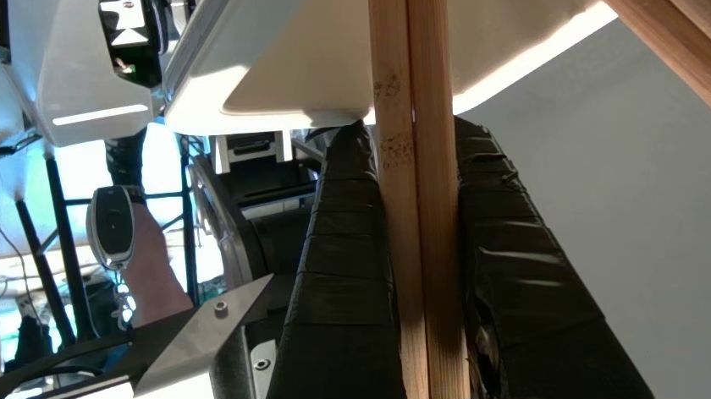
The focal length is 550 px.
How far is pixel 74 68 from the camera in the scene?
636 millimetres

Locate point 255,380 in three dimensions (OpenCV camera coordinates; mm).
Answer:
(-71, 129, 402)

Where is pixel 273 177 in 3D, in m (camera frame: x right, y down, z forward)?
(-0.108, -0.031, 0.733)

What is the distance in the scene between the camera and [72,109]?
0.718 meters

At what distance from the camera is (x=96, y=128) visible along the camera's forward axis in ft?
2.570

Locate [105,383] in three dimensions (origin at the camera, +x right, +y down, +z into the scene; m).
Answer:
(-0.159, 0.117, 0.359)

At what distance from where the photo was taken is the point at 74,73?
25.46 inches

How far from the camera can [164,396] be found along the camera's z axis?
1.213 feet

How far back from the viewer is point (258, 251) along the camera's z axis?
47.5cm

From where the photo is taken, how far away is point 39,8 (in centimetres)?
53.3

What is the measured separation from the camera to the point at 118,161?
1.210 meters

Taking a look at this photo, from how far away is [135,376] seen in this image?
0.364m

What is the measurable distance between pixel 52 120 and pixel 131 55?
150 mm
